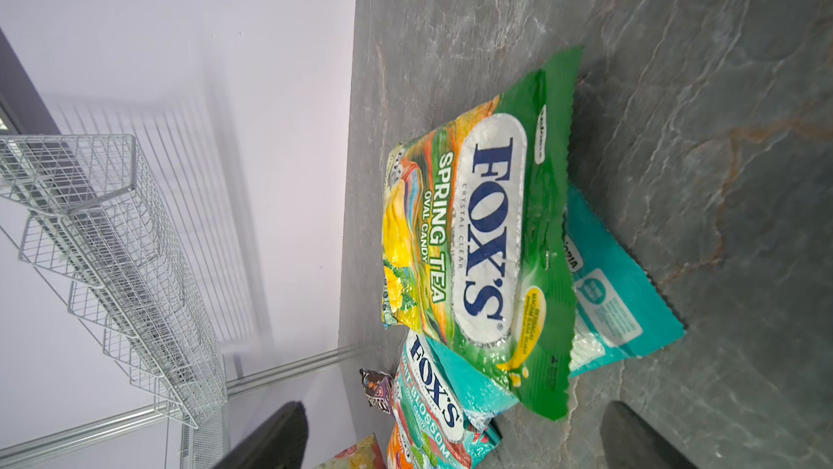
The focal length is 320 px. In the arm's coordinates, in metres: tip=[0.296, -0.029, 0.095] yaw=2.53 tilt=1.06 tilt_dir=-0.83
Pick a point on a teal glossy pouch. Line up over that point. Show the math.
Teal glossy pouch: at (615, 307)
Where the gripper would land: (561, 371)
Error right in the picture ≈ -0.005 m (measured in the arm's xy plane; from this camera angle, the point appears right of the landing spot)
Error up in the picture ≈ 0.014 m
Picture right, in the arm's axes = (cos(yaw), sin(yaw)) = (cos(2.53), sin(2.53)) = (-0.819, 0.574)
Picture up, in the arm's axes = (-sin(yaw), cos(yaw)) = (-0.574, -0.819)
Move = error right · picture right + error up · picture up = -0.005 · (-0.819, 0.574) + 0.014 · (-0.574, -0.819) = (-0.004, -0.014) m
Target = tip + move = (0.296, -0.029) + (-0.004, -0.014) = (0.292, -0.043) m
Length of the move = √((-0.004)² + (-0.014)²) = 0.015 m
Lined up to begin with (within 0.02 m)? 0.015 < 0.02, so yes
